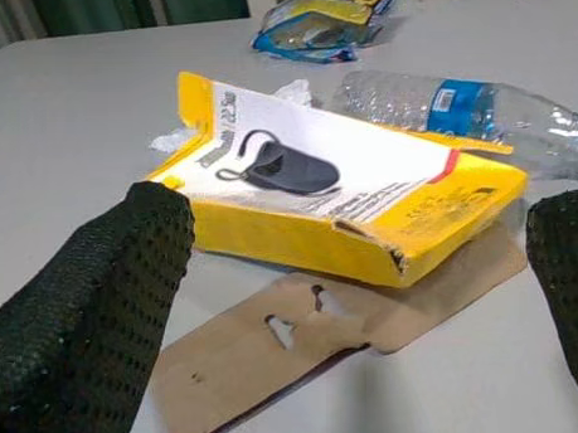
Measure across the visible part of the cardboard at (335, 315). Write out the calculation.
Real size: about 15.9 cm
Endpoints: (158, 400), (507, 234)
Apparent size = sqrt((507 - 158)^2 + (400 - 234)^2) = 386 px
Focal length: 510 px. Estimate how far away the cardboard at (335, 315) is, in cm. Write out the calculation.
Distance from the camera = focal length * real size / apparent size = 510 * 15.9 / 386 = 21.0 cm
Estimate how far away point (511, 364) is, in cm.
17.4
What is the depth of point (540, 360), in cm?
17.3
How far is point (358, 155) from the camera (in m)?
0.264
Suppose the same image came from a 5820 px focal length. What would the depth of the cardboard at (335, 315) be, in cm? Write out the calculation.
Distance from the camera = focal length * real size / apparent size = 5820 * 15.9 / 386 = 239.7 cm
